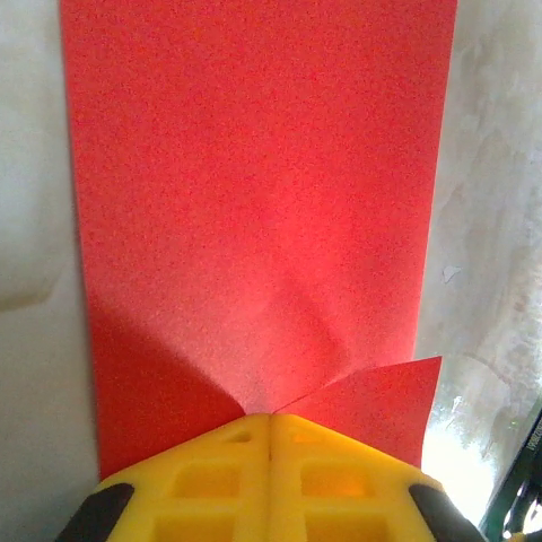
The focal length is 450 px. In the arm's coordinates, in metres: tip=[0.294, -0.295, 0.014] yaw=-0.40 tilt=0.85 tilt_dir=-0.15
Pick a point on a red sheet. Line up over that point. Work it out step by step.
Red sheet: at (256, 136)
Where the gripper would land: (261, 432)
Gap right in the image ~ -0.003 m
Gap up in the image ~ 0.061 m
Image right, in the arm's axes = (cos(yaw), sin(yaw)) = (cos(-0.40), sin(-0.40)) = (0.921, -0.389)
Image up, in the arm's axes = (-sin(yaw), cos(yaw)) = (0.389, 0.921)
Move = gap right * image right + gap up * image up = -0.003 * (0.921, -0.389) + 0.061 * (0.389, 0.921) = (0.021, 0.057) m
New position = tip + move = (0.294, -0.295) + (0.021, 0.057) = (0.315, -0.238) m
Length of the move = sqrt(0.021**2 + 0.057**2) = 0.061 m
Lined up already (within 0.02 m)? 0.061 >= 0.02, so no
